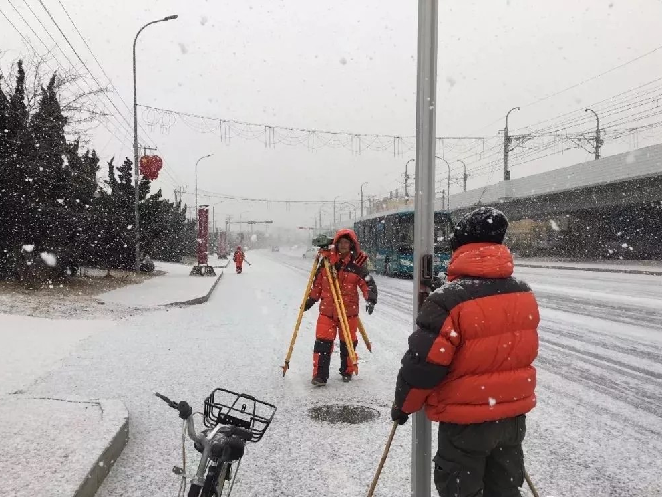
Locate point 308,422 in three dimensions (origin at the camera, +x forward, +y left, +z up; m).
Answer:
(4.81, 0.20, -1.61)

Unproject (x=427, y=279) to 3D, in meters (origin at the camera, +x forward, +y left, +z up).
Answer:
(2.88, -0.53, -0.17)

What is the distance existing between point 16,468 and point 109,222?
20833 millimetres

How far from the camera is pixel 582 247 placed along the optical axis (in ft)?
143

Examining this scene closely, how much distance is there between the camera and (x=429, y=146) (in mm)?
2948

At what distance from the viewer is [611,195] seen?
115 feet

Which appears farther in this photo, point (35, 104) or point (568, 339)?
point (35, 104)

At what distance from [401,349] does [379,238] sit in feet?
69.7

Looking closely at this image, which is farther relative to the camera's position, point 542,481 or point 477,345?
point 542,481

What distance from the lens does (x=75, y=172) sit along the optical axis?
59.1 ft

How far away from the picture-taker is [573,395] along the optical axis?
18.6 feet

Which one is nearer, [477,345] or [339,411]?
[477,345]

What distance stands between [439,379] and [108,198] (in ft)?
80.2

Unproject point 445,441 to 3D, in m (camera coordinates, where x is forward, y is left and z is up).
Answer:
(2.36, -0.52, -0.87)

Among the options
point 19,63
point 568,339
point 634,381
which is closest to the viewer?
point 634,381

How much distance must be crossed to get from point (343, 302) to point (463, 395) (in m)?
3.84

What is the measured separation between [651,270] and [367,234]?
15.1m

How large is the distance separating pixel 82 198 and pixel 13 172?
2.82 m

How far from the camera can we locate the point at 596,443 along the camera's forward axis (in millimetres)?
4297

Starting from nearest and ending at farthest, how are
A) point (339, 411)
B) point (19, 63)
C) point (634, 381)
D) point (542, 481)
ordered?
point (542, 481) → point (339, 411) → point (634, 381) → point (19, 63)

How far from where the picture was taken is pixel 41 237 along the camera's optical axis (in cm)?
1640

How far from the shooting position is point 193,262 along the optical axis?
49.0 metres

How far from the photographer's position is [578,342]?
8.63m
